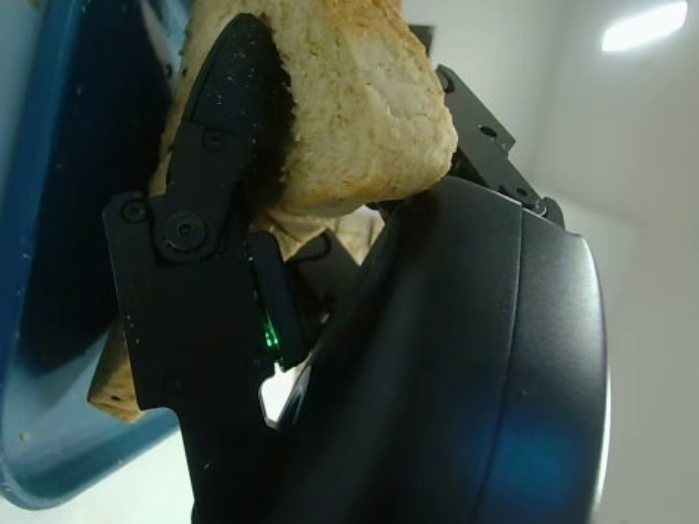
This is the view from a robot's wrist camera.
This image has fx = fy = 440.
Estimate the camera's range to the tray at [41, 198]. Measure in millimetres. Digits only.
94
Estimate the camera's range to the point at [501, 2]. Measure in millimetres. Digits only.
3933
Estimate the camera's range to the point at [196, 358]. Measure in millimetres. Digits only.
72
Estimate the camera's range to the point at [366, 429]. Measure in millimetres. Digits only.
58
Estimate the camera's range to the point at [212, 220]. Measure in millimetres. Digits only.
78
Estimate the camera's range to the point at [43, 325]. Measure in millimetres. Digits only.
105
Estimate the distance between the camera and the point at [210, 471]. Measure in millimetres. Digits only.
68
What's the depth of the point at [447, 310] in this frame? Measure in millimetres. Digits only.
64
